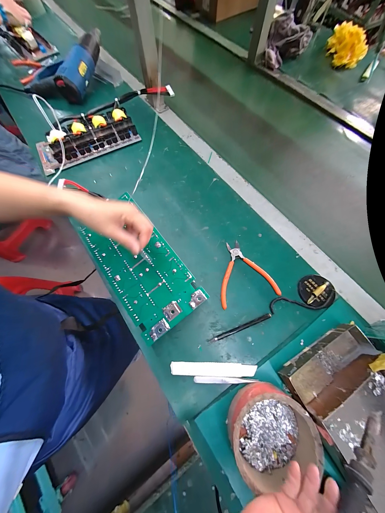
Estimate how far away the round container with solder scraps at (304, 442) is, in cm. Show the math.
Edges: (247, 384), (280, 488)
Actual size across the view: about 16.9 cm
Size in the image = sqrt((280 - 247)^2 + (488 - 384)^2) = 109 px
Focal length: about 170 px
Distance from the camera = focal length * actual size / size in the image = 170 * 16.9 / 109 = 26.4 cm
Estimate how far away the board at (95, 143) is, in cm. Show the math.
Edges: (39, 158), (133, 122)
Actual size across the view: about 29.1 cm
Size in the image = sqrt((133 - 39)^2 + (158 - 122)^2) = 101 px
Distance from the camera = focal length * actual size / size in the image = 170 * 29.1 / 101 = 49.0 cm
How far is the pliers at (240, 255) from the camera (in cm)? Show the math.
Edges: (226, 242), (226, 308)
Actual size across the view: about 14.6 cm
Size in the image = 308 - 242 = 66 px
Distance from the camera = focal length * actual size / size in the image = 170 * 14.6 / 66 = 37.6 cm
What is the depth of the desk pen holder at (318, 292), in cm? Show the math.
Edges: (297, 291), (335, 291)
Actual size across the view: about 7.9 cm
Size in the image = 335 - 297 = 38 px
Distance from the camera = focal length * actual size / size in the image = 170 * 7.9 / 38 = 35.3 cm
